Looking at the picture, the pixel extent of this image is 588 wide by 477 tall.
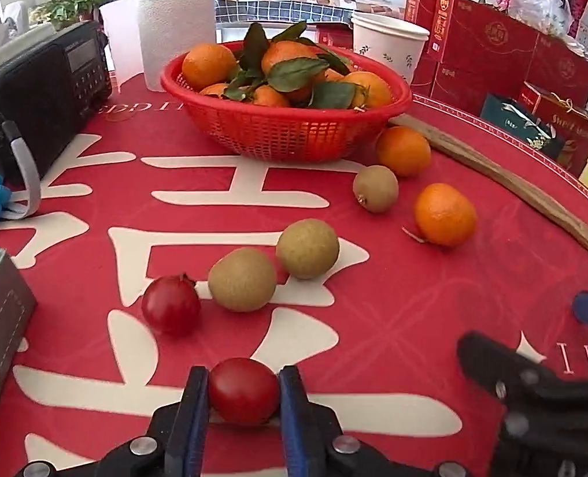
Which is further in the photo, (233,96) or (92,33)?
(92,33)

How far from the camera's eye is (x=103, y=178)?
206mm

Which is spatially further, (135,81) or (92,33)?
(135,81)

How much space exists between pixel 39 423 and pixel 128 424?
0.128ft

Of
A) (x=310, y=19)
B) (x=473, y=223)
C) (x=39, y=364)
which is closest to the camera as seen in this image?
(x=39, y=364)

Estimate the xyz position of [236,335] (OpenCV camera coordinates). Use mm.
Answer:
(-23, 39, 137)

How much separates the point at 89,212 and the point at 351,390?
0.17 meters

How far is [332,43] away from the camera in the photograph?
112.2 cm

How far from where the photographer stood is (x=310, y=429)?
7.9 centimetres

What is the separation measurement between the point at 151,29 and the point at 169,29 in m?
0.02

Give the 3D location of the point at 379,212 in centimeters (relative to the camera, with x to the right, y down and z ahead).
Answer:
(4.8, -1.6, 19.7)

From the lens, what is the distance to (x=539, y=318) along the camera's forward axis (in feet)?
0.53

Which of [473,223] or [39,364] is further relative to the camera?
[473,223]

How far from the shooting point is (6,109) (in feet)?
0.50

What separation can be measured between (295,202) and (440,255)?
0.281 ft

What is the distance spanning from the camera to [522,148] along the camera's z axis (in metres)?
0.33

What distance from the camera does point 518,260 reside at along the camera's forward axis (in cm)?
19.2

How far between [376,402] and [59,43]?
11.99 inches

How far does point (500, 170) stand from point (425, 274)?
15.2cm

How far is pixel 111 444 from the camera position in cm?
9.8

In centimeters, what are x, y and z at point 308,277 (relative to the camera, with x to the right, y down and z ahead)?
(0.6, 1.7, 15.5)

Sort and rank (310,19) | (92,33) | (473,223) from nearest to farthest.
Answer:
(473,223) < (92,33) < (310,19)

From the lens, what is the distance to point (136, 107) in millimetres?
285
